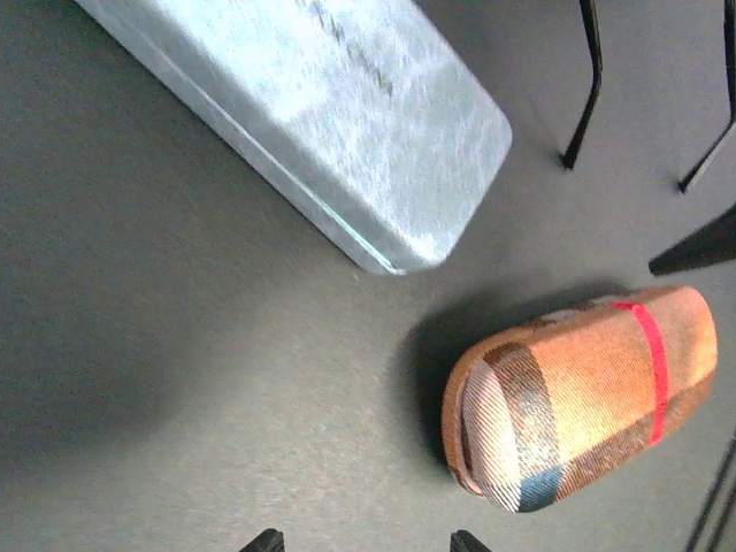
Operator: Find the distance between the spot at (168,480) and the camera. I need it in inches.
Robot: Maybe 5.6 inches.
Operator: Find the distance between the spot at (262,53) and the camera. I need it in inches.
Robot: Maybe 5.1 inches.
Operator: Find the distance between the spot at (454,339) and the camera. I need it in inches.
Robot: Maybe 7.9 inches.
